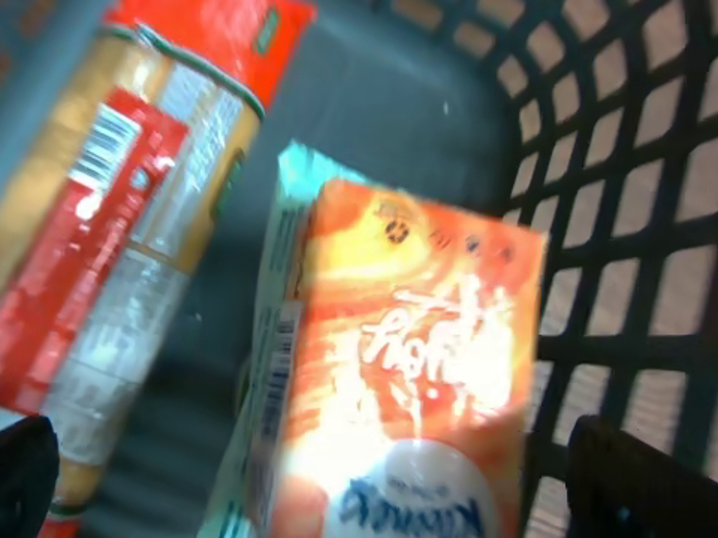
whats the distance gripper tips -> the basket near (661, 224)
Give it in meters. About 0.133 meters.
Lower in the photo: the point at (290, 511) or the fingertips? The point at (290, 511).
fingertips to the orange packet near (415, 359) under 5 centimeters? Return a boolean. True
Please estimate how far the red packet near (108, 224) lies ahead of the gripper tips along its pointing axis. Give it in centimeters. About 10.3 centimeters.
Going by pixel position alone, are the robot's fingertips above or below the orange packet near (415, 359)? Below.
